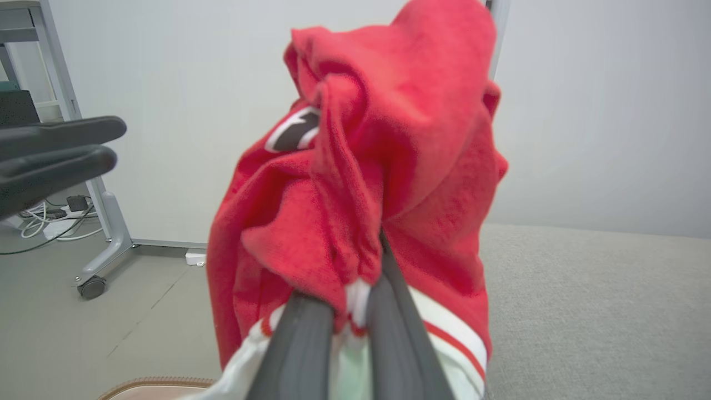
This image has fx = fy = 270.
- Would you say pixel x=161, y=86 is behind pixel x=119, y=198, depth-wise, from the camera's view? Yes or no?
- No
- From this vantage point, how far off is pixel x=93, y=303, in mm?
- Maybe 721 mm.
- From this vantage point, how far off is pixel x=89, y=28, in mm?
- I'd say 601 mm.
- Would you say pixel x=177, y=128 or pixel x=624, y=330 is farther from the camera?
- Pixel x=177, y=128, I'd say.
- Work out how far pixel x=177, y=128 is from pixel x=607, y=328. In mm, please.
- Around 897 mm.
